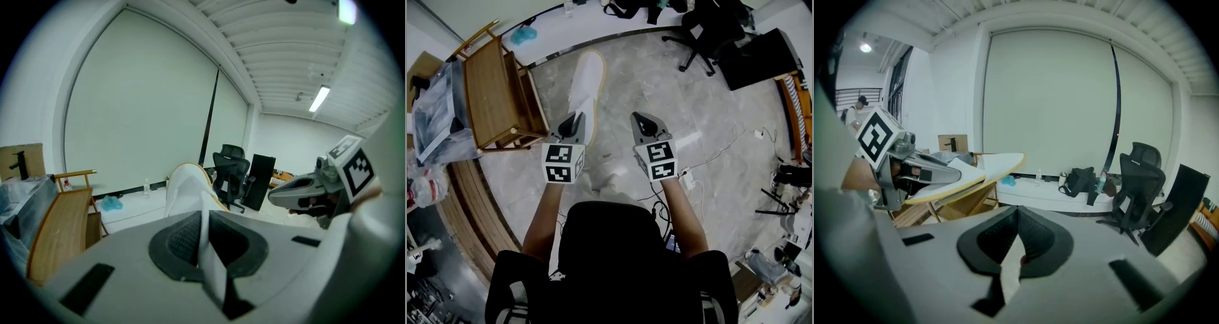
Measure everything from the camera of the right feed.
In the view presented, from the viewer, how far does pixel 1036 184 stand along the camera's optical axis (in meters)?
1.196

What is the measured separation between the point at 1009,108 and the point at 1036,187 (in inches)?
40.52

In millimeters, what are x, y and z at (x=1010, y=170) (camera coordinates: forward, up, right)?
(224, -29, -20)

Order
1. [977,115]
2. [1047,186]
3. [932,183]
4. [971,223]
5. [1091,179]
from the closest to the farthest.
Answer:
[971,223] → [932,183] → [1091,179] → [977,115] → [1047,186]

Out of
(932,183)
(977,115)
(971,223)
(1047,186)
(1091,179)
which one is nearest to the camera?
(971,223)

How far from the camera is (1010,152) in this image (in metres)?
1.218

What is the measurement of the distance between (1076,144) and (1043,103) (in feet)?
2.028

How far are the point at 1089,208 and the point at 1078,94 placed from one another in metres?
1.464

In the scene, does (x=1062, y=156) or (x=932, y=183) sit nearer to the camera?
(x=932, y=183)

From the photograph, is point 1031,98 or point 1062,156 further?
point 1062,156

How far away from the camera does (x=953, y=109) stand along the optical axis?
1.035 m

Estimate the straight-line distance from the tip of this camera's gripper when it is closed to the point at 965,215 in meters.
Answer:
0.742

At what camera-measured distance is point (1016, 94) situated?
3.301ft

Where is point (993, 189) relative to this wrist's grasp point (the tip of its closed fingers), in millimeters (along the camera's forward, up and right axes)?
(1099, -358, -311)

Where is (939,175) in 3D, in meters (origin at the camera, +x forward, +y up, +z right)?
(0.133, -0.030, -0.132)

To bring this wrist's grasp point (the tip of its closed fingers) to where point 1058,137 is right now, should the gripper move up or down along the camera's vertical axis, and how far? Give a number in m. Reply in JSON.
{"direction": "up", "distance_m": 0.292}

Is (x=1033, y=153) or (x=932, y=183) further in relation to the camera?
(x=1033, y=153)

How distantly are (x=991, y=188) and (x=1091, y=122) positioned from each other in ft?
4.620

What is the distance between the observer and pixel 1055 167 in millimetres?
1169

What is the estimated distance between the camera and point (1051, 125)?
3.409 feet

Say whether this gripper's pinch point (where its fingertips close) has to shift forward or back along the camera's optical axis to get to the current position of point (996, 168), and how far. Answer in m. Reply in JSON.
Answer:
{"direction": "forward", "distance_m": 0.105}

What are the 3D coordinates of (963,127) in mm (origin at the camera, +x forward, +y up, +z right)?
(1070, 371, -680)

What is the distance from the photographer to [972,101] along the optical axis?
0.941m

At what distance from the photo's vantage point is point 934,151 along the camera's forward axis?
4.232 feet

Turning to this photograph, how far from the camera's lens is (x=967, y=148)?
111.4 centimetres

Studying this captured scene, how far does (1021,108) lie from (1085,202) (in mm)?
1423

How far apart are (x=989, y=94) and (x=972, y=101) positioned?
0.255 metres
